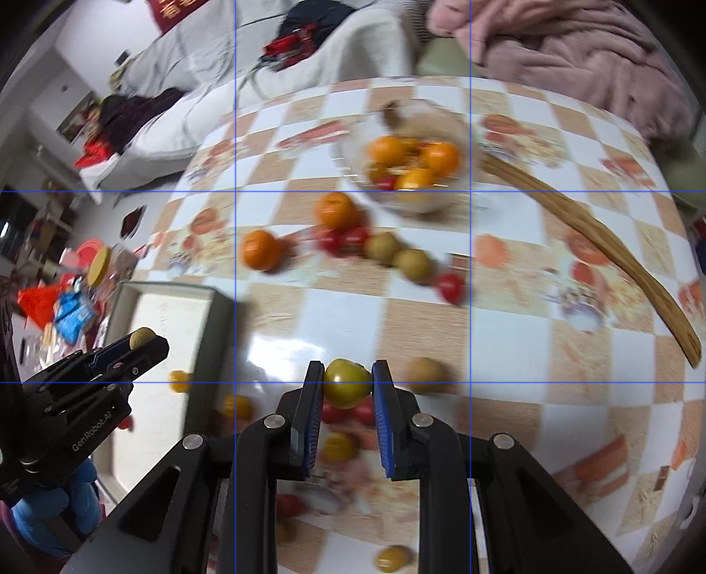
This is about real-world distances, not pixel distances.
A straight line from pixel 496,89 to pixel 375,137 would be 0.22 m long.
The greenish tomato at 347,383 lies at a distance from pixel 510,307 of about 0.14 m.
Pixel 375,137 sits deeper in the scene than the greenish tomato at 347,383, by 0.13 m.
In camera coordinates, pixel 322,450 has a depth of 0.18 m.
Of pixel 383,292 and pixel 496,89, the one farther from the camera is pixel 496,89.
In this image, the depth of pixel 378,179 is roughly 0.22 m.
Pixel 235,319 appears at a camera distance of 0.24 m.
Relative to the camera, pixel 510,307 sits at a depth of 0.18 m.
